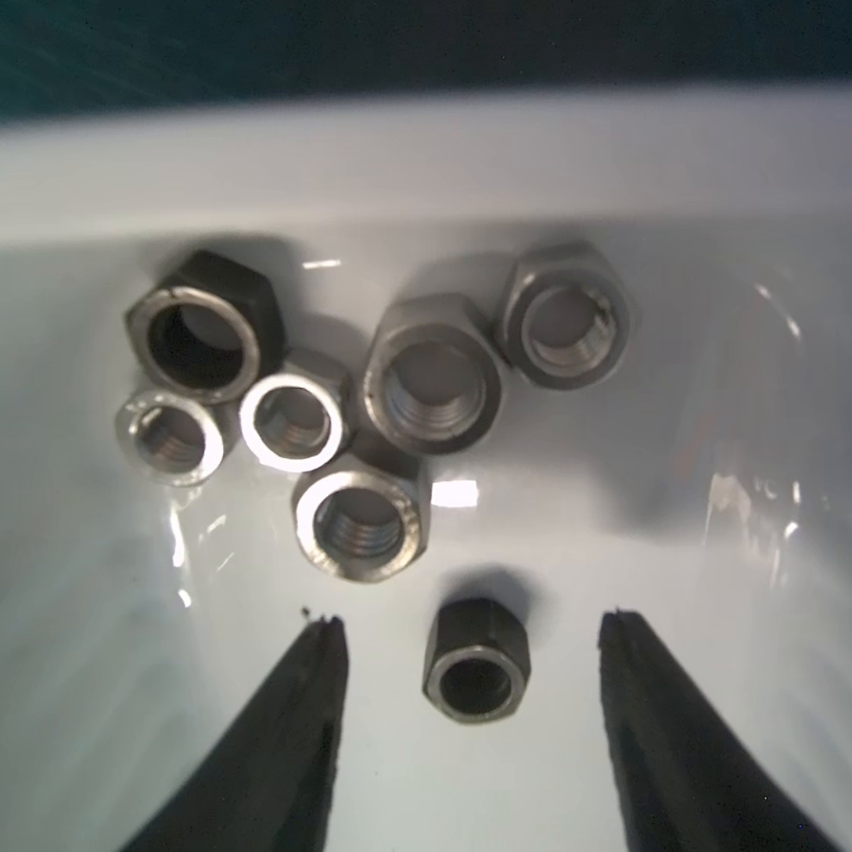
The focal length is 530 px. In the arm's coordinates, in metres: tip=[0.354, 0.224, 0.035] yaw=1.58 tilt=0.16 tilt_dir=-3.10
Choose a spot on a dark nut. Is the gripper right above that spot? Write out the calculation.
Dark nut: at (479, 669)
Going straight down, the gripper lands at: (460, 627)
Gap right in the image ≈ 0.004 m
Gap up in the image ≈ -0.010 m
Image right, in the arm's axes = (cos(yaw), sin(yaw)) = (cos(1.58), sin(1.58)) = (-0.009, 1.000)
Image up, in the arm's axes = (-sin(yaw), cos(yaw)) = (-1.000, -0.009)
Move = gap right * image right + gap up * image up = 0.004 * (-0.009, 1.000) + (-0.010) * (-1.000, -0.009) = (0.010, 0.004) m
New position = tip + move = (0.354, 0.224) + (0.010, 0.004) = (0.364, 0.228) m
Length of the move = sqrt(0.010^2 + 0.004^2) = 0.011 m
Lined up (within 0.02 m)? 0.011 < 0.02, so yes
